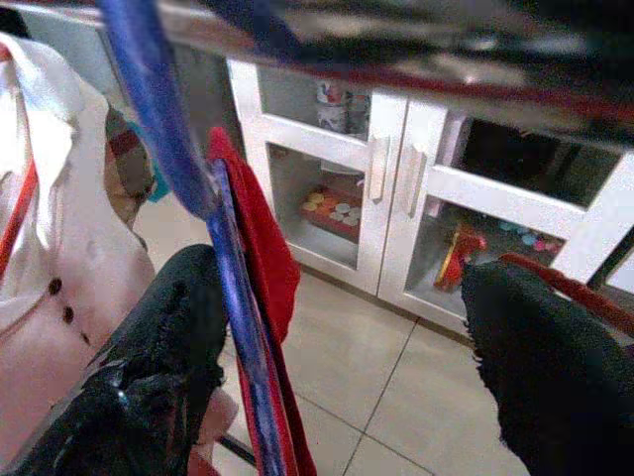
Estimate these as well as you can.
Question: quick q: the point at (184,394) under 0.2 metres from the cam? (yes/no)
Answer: yes

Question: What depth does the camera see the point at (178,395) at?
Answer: 0.064 metres

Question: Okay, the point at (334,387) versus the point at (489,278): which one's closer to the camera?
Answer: the point at (489,278)

